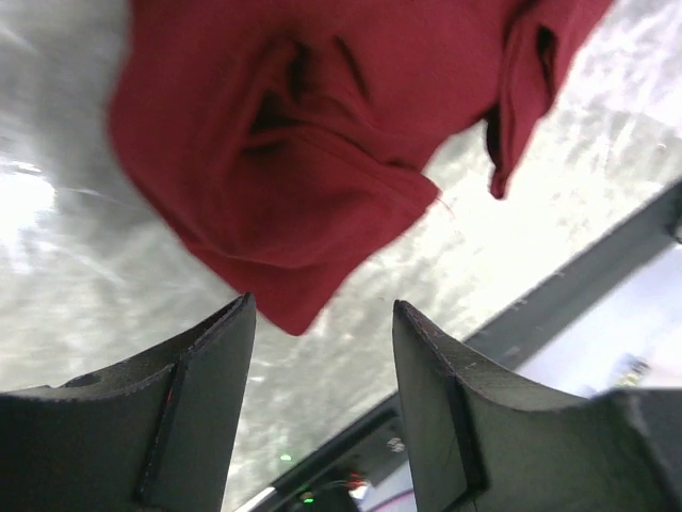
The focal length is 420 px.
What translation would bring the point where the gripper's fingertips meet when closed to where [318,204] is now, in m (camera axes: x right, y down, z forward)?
(-0.002, -0.039, 0.013)

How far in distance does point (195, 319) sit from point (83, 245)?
2.56 inches

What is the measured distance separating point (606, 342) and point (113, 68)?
0.712 metres

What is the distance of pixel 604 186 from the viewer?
14.57 inches

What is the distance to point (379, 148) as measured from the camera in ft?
0.543

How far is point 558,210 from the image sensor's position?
0.348 metres

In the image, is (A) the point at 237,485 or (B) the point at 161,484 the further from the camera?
(A) the point at 237,485

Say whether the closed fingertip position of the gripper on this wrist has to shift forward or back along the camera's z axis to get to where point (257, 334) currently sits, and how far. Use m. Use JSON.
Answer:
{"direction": "forward", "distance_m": 0.087}

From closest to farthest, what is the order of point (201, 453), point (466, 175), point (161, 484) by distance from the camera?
point (161, 484) → point (201, 453) → point (466, 175)

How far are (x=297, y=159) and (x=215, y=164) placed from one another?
1.35 inches

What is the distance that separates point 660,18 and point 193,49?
0.332m

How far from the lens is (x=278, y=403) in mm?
279

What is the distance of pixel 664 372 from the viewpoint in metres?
0.920

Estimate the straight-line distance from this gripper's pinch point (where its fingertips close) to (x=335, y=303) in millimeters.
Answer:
109

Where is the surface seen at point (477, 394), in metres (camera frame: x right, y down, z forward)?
(0.022, 0.022, 0.067)

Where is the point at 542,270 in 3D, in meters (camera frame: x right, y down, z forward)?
(0.192, 0.011, 0.391)

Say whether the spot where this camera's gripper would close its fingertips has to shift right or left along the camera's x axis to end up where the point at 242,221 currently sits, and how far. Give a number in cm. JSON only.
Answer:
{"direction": "left", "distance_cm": 2.9}

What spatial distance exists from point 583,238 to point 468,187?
0.205 m

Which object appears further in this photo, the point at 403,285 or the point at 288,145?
the point at 403,285

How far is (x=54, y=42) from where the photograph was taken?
127 mm

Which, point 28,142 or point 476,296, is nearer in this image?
point 28,142

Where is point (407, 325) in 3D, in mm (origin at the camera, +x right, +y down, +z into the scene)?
(19, 19, 118)

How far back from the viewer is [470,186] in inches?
10.63

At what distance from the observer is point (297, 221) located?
159 mm

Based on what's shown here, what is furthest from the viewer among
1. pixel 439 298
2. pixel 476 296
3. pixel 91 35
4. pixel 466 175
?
pixel 476 296

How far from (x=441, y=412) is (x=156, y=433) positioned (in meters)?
0.052

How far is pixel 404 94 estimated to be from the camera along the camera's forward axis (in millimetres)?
146
